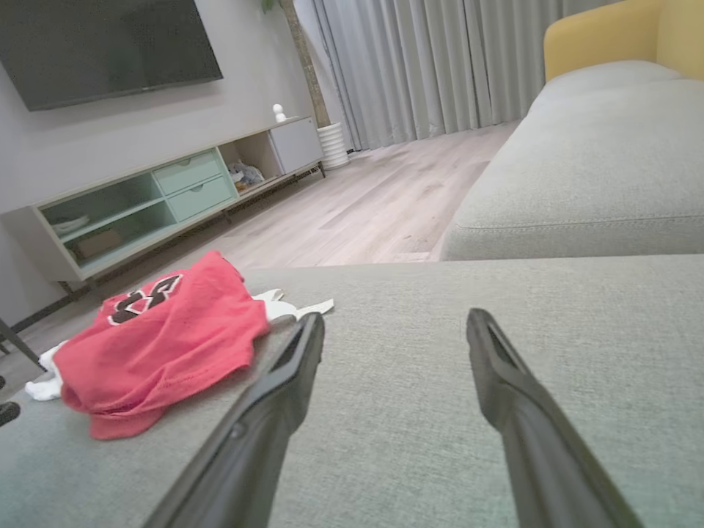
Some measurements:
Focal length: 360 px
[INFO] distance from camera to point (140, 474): 21.4 cm
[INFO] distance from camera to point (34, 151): 188.6 cm
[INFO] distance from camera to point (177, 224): 212.3 cm
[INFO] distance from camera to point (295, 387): 8.3 cm
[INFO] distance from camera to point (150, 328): 30.9 cm
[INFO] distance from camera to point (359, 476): 16.2 cm
